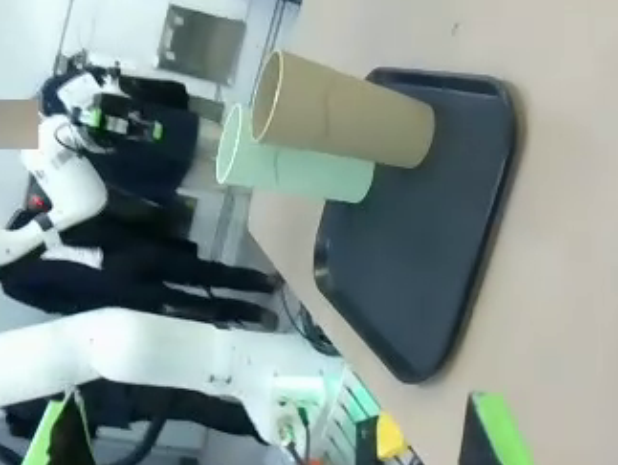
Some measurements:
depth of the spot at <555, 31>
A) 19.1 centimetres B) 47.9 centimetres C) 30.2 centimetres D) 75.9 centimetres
B) 47.9 centimetres
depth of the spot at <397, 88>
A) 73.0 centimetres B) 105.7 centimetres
A) 73.0 centimetres
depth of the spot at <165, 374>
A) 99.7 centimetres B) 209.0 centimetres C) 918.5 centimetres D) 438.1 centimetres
A) 99.7 centimetres
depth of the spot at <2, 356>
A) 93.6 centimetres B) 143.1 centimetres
A) 93.6 centimetres
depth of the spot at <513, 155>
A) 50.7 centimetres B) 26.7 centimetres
A) 50.7 centimetres
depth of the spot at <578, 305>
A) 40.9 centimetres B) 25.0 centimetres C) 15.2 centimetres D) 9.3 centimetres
A) 40.9 centimetres
